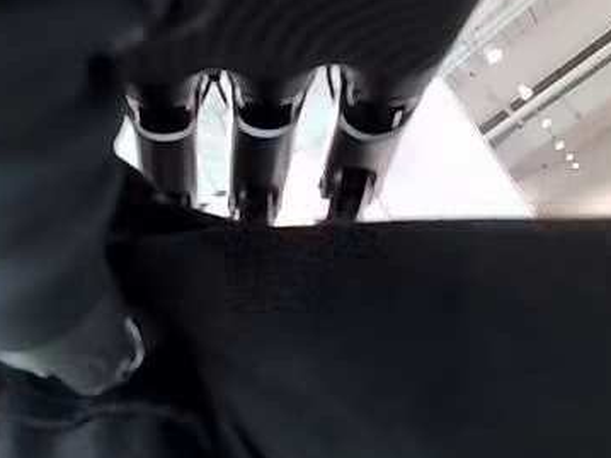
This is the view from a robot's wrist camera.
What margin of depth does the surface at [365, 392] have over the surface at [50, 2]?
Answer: 3.1 cm.
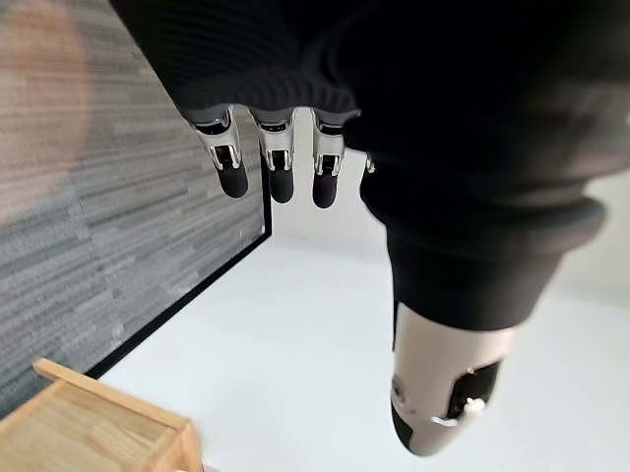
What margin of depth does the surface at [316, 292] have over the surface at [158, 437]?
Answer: 47.1 cm.
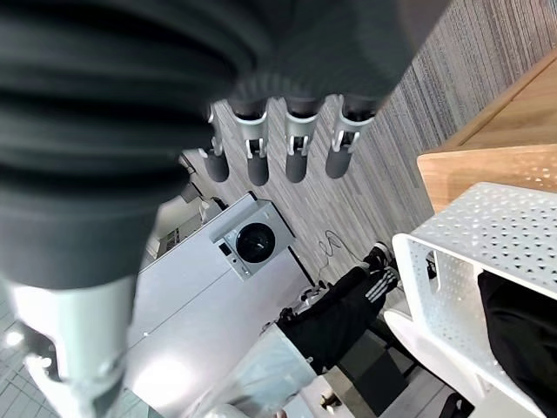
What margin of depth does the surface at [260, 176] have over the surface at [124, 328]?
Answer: 10.8 cm.
